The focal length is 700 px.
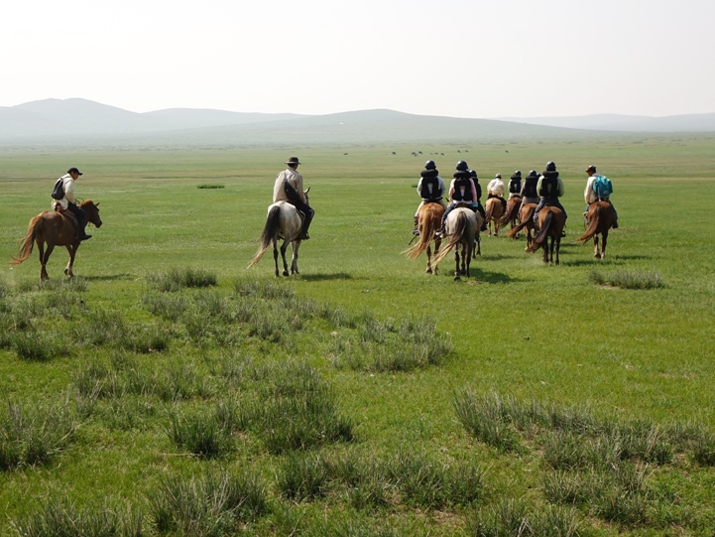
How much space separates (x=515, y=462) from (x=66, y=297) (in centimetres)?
927

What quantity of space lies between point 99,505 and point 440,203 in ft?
45.2

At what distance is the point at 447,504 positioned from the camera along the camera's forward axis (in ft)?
19.6

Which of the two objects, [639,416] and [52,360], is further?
[52,360]

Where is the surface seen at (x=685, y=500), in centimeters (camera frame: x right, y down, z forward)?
(280, 198, 600)

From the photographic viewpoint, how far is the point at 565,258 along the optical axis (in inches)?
814

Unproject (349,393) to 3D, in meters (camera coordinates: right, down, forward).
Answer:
(-0.10, 1.56, 8.78)

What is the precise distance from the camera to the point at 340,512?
5.85 metres

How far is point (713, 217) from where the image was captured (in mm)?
30766

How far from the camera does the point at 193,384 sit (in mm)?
8732

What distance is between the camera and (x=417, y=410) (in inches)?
321

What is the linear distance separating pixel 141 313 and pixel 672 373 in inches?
338

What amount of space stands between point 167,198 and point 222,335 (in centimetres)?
3512

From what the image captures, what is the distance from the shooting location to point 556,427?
24.3 ft

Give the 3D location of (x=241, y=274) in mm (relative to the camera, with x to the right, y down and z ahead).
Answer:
(-2986, 153, 18032)

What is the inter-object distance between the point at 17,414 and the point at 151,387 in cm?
180

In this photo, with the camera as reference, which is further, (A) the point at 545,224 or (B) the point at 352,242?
(B) the point at 352,242

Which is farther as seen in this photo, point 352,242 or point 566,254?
point 352,242

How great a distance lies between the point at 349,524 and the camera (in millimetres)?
5441

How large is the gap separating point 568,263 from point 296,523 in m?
15.5

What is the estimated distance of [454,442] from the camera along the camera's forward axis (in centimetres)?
727

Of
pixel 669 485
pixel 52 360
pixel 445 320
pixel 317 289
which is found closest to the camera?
pixel 669 485

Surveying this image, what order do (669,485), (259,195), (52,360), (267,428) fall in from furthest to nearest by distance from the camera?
1. (259,195)
2. (52,360)
3. (267,428)
4. (669,485)
